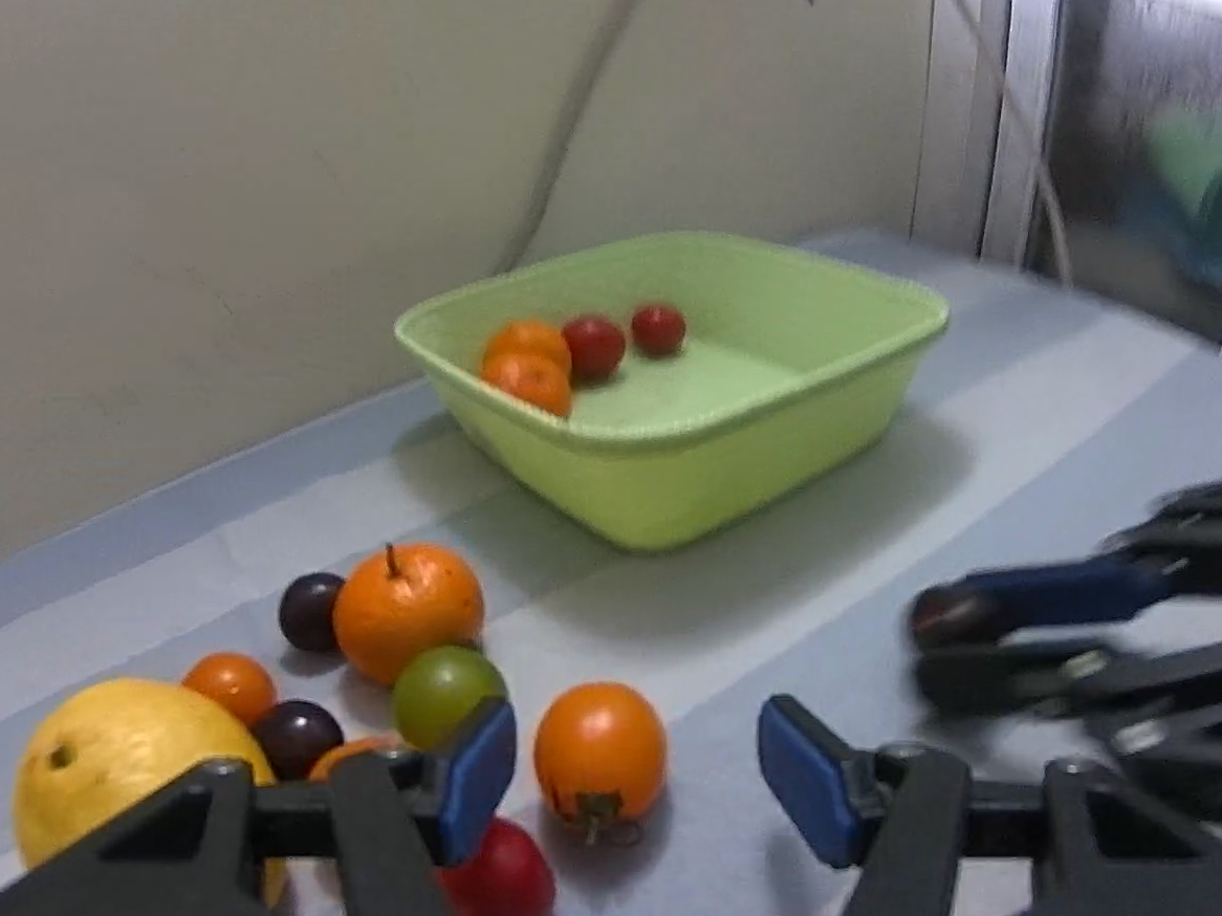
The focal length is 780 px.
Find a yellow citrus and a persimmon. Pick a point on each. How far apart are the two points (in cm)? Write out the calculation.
Yellow citrus: pixel (108, 767), depth ≈ 11.7 cm
Persimmon: pixel (601, 751), depth ≈ 16.1 cm
Gap across the image ≈ 9.3 cm
Depth gap = 16.1 - 11.7 = 4.4 cm
Straight-line distance = √(gap across the image² + depth gap²) = √(9.3² + 4.4²) = 10.3 cm
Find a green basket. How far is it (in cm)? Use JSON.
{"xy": [737, 484], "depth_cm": 23.8}
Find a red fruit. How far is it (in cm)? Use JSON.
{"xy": [506, 877], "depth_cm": 13.9}
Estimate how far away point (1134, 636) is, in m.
0.209
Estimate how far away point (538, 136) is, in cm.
35.8
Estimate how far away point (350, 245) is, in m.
0.325
